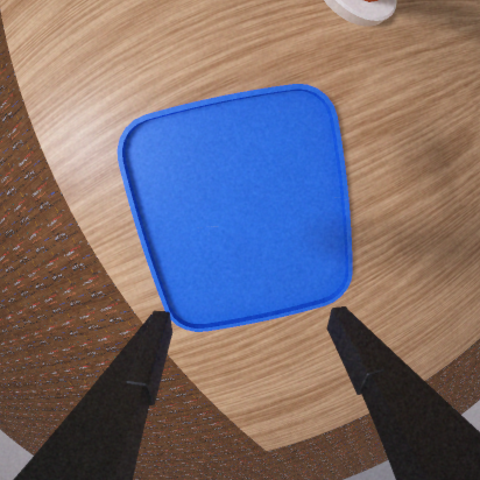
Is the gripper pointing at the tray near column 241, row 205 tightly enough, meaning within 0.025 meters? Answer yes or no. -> Yes.
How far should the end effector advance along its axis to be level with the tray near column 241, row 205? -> ~0.154 meters.
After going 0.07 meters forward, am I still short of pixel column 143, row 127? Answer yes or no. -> Yes.
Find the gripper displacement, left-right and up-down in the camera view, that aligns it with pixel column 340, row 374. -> 0.157 meters right; 0.250 meters down.
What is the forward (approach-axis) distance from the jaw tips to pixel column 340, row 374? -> ~0.154 meters.
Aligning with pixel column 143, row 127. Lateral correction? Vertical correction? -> 0.088 meters left; 0.086 meters up.
